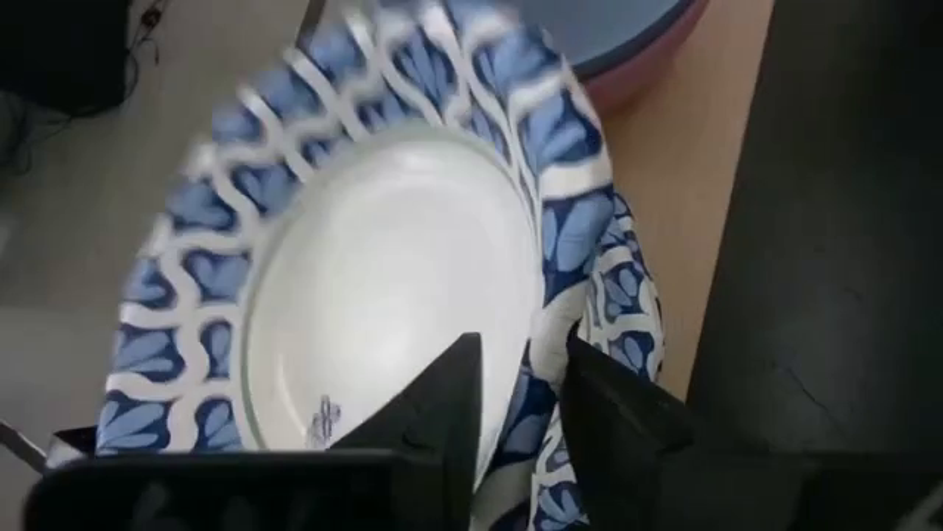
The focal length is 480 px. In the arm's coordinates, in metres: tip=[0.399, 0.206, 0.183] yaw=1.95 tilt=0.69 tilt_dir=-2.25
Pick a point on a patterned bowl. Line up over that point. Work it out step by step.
Patterned bowl: pixel (355, 280)
Spot straight below the gripper: (615, 374)
Offset right in the image ≈ -0.067 m
Offset up in the image ≈ 0.029 m
Image right, in the arm's axes = (cos(yaw), sin(yaw)) = (cos(1.95), sin(1.95)) = (-0.370, 0.929)
Image up, in the arm's axes = (-sin(yaw), cos(yaw)) = (-0.929, -0.370)
Move = offset right · image right + offset up · image up = -0.067 · (-0.370, 0.929) + 0.029 · (-0.929, -0.370) = (-0.002, -0.073) m
New position = tip + move = (0.399, 0.206) + (-0.002, -0.073) = (0.397, 0.133) m
Distance to move = √((-0.002)² + (-0.073)²) = 0.073 m
Already lined up (within 0.02 m)? 0.073 ≥ 0.02, so no
